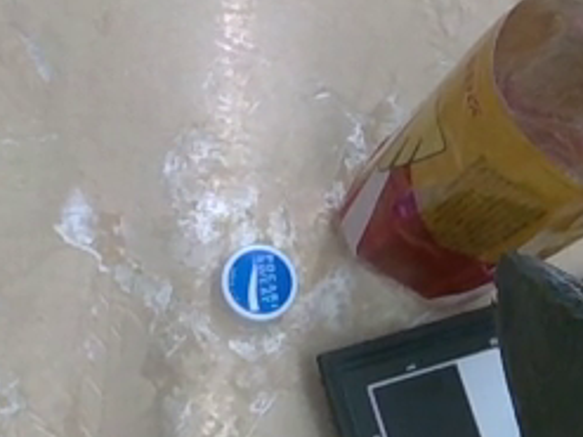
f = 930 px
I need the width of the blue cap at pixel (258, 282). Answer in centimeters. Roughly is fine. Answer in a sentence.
Side to side, the width of the blue cap at pixel (258, 282) is about 3cm.
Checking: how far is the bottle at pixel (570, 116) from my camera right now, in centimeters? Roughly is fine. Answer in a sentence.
The photo places the bottle at pixel (570, 116) at a depth of 23cm.
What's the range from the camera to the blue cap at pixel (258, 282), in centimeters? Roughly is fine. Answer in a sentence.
The photo places the blue cap at pixel (258, 282) at a depth of 35cm.
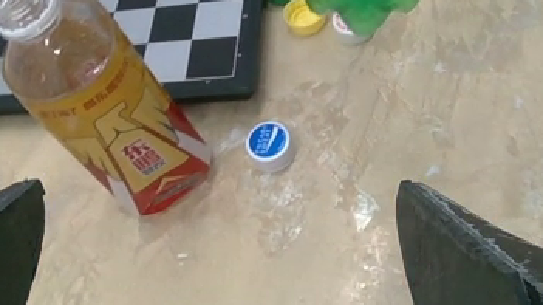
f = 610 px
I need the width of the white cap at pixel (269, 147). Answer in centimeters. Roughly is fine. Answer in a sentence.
Side to side, the width of the white cap at pixel (269, 147) is about 3cm.
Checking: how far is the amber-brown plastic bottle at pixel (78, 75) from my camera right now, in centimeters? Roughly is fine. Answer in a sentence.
The photo places the amber-brown plastic bottle at pixel (78, 75) at a depth of 28cm.
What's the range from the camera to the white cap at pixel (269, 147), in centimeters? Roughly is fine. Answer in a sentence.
The photo places the white cap at pixel (269, 147) at a depth of 38cm.
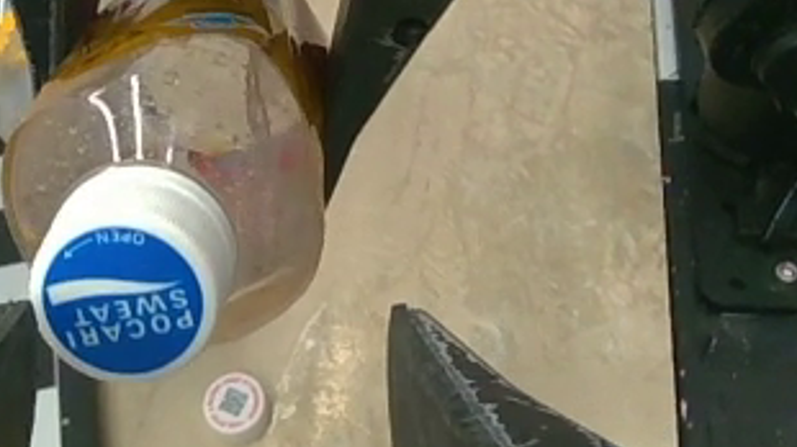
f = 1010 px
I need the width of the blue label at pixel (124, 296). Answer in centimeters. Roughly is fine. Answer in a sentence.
Side to side, the width of the blue label at pixel (124, 296) is about 2cm.
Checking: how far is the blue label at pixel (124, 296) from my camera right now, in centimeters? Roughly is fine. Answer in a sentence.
The photo places the blue label at pixel (124, 296) at a depth of 15cm.
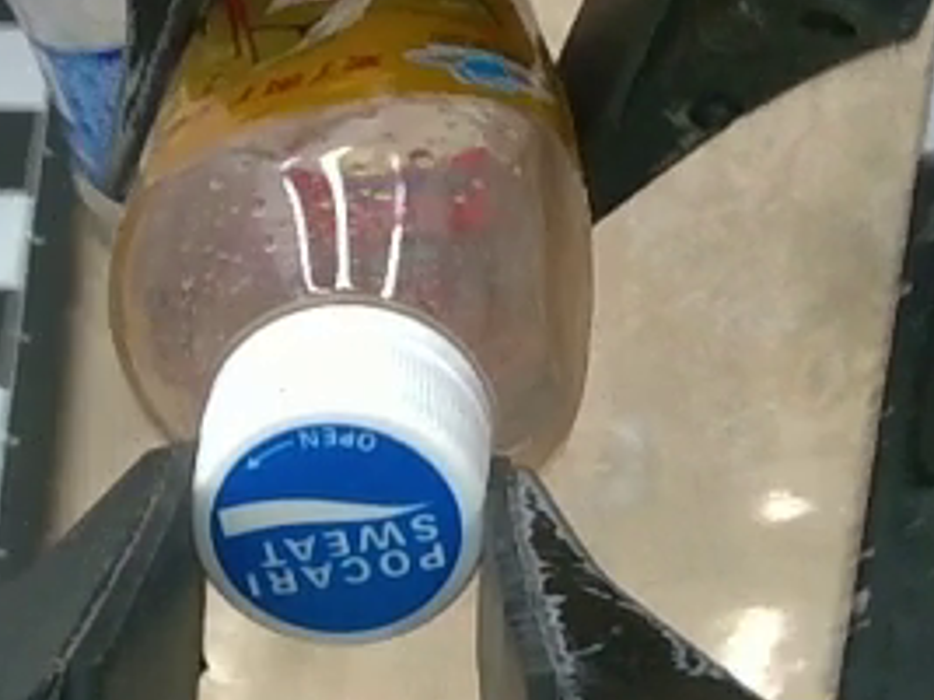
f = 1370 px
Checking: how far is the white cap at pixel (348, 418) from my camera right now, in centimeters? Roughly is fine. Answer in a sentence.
The photo places the white cap at pixel (348, 418) at a depth of 13cm.
